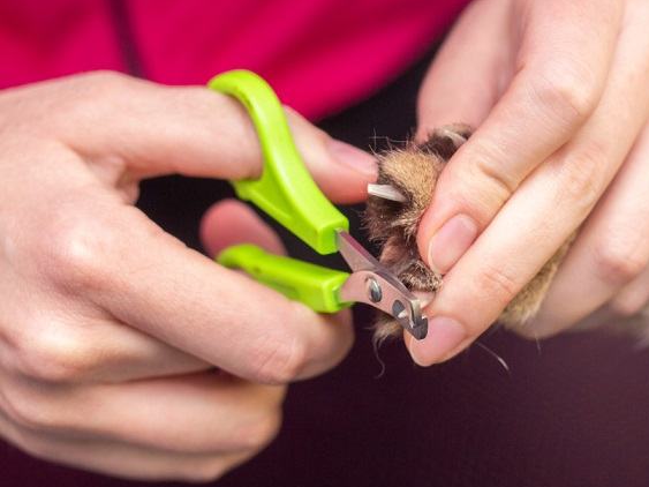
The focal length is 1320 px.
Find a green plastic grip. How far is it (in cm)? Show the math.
Position in the image: (281, 167)
Endpoints: (233, 70), (323, 253)
Span in pixels = sqrt((323 - 233)^2 + (253 - 70)^2) = 204 px
Actual span: about 4.8 cm
Depth = focal length * actual span / span in pixels = 1320 * 4.8 / 204 = 31.1 cm
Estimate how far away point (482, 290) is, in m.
0.30
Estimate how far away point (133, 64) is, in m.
0.38
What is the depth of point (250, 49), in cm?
38.9
